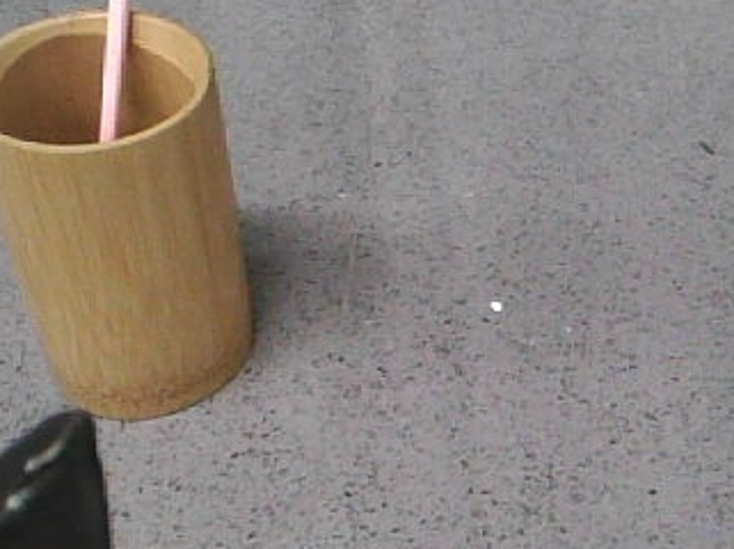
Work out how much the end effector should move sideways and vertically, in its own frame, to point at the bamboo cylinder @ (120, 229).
left by 112 mm, then down by 70 mm
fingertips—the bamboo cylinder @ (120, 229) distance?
263 mm
